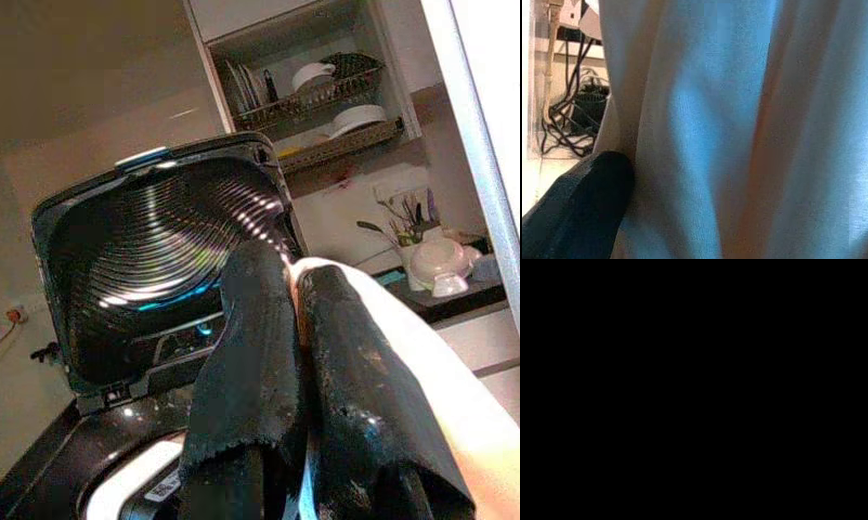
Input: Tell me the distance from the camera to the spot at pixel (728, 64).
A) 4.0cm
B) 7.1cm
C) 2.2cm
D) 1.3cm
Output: B
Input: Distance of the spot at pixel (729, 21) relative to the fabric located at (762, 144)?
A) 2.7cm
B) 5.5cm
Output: A
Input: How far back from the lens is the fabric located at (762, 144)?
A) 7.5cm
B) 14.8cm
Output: A
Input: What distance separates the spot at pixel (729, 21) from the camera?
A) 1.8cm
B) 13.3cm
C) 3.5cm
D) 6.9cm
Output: D
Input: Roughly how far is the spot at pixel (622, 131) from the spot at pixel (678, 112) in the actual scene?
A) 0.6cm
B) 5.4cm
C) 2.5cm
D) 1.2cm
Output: C
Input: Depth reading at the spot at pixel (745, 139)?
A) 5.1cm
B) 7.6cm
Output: B
